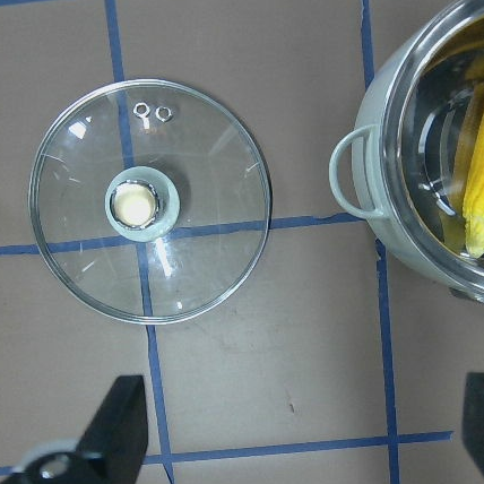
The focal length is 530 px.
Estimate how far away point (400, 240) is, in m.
0.408
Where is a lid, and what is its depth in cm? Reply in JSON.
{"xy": [149, 198], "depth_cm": 45.8}
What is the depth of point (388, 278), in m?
0.531
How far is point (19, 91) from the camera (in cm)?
51.2
